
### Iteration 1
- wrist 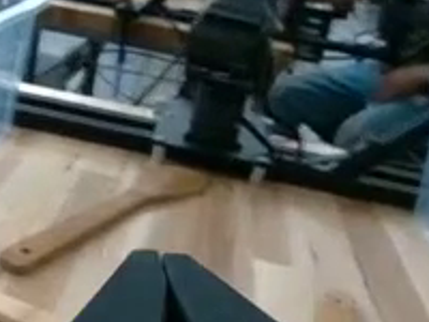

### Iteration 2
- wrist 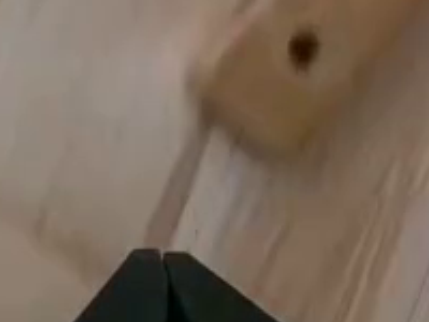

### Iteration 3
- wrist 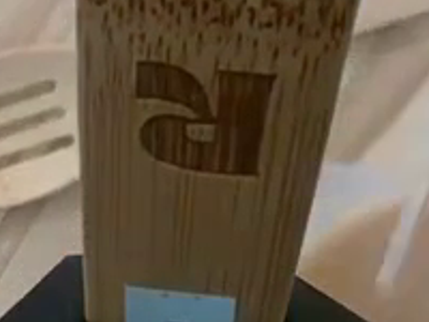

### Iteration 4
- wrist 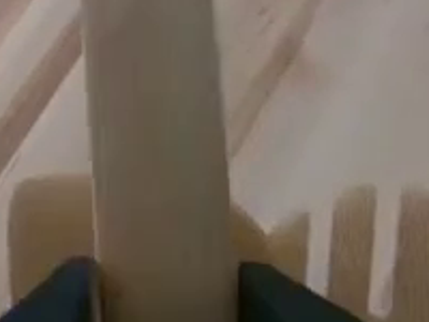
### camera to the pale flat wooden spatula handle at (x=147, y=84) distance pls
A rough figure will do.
103mm.

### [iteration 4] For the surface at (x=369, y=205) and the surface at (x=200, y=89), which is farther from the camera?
The surface at (x=369, y=205).

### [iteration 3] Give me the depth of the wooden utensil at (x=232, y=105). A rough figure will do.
66mm.

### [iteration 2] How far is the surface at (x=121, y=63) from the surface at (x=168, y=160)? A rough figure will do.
20mm.

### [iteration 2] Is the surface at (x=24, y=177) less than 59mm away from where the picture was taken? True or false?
False.

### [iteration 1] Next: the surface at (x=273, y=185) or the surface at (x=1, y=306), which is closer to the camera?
The surface at (x=1, y=306).

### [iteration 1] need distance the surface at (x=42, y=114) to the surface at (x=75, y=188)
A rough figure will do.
164mm.

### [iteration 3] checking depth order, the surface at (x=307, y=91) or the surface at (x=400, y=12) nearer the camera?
The surface at (x=307, y=91).

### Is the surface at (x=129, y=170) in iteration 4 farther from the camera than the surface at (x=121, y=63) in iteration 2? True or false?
False.

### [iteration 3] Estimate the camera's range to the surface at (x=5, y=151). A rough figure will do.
287mm.

